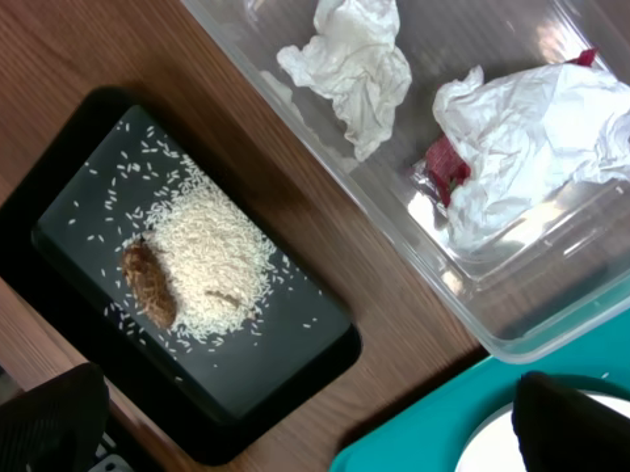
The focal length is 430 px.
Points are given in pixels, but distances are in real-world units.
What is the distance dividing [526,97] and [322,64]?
0.419 ft

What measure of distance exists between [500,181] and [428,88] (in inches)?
3.53

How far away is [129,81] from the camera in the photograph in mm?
328

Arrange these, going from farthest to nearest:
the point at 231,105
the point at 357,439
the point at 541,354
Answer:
the point at 357,439, the point at 231,105, the point at 541,354

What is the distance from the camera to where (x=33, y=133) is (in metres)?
0.35

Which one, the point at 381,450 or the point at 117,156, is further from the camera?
the point at 381,450

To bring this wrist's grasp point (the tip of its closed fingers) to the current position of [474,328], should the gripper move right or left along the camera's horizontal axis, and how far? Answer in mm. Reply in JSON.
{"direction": "right", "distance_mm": 89}

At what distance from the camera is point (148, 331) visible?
1.224 ft

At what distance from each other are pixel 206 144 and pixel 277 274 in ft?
0.38

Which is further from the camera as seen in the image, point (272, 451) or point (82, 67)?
point (272, 451)

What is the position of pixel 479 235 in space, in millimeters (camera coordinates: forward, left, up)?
(270, -104, 0)

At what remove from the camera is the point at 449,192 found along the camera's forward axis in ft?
0.89

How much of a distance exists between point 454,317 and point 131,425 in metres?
0.32

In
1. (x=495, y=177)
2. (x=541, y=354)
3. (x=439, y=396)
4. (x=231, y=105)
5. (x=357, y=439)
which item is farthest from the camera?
(x=357, y=439)

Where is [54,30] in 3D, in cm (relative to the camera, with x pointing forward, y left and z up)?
(32.6, 20.1, 15.9)

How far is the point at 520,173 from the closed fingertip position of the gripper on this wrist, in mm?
215

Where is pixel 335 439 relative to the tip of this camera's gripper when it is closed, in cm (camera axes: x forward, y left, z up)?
(28.3, -1.9, -14.8)

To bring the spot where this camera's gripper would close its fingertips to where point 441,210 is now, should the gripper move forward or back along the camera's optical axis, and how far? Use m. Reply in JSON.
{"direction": "forward", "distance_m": 0.192}

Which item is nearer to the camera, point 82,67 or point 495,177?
point 495,177

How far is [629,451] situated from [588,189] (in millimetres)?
286

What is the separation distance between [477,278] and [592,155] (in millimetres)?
116

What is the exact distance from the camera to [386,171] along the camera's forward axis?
0.32 m

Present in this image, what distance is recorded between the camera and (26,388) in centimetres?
40.8

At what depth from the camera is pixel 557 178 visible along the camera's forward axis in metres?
0.26

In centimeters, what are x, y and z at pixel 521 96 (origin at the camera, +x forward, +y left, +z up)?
(24.5, -11.9, 8.1)

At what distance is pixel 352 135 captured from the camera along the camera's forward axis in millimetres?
291

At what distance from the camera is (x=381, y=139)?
293 mm
